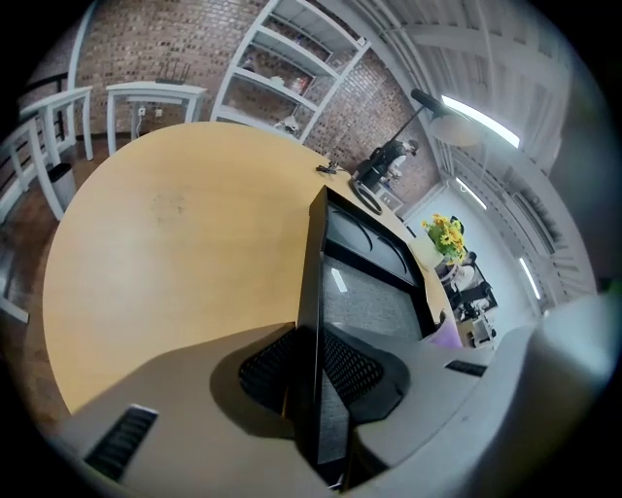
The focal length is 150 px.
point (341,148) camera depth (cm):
229.2
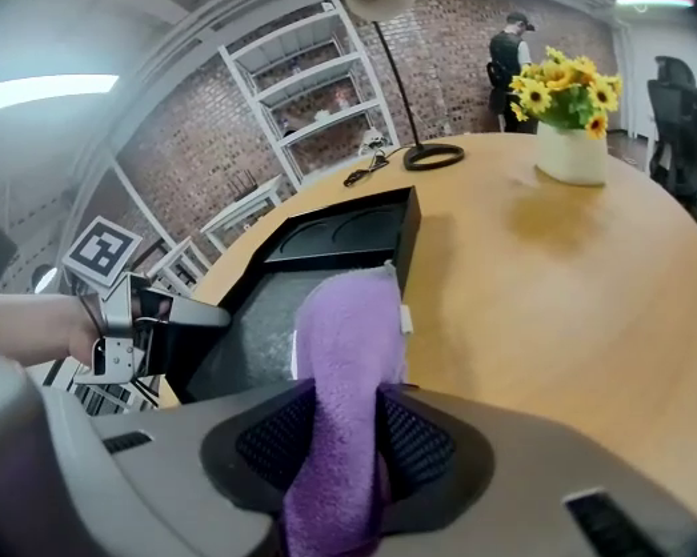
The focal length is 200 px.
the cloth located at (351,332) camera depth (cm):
9.6
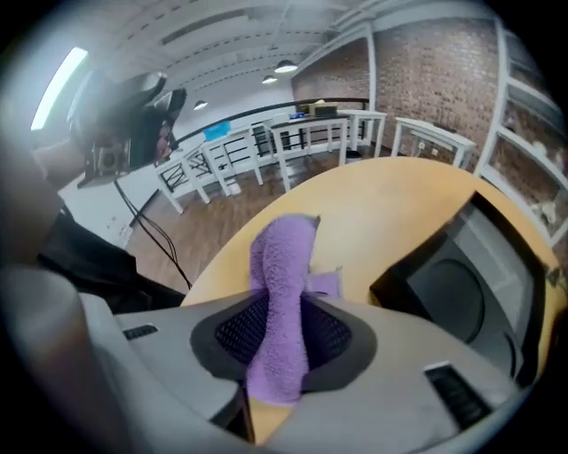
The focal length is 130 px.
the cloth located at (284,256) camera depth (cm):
9.5
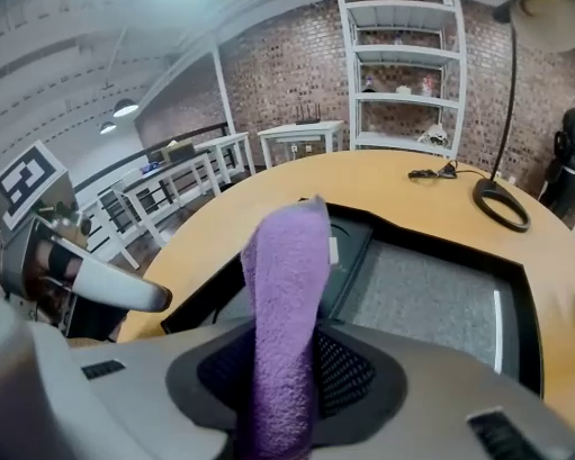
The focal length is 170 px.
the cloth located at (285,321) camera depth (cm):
8.3
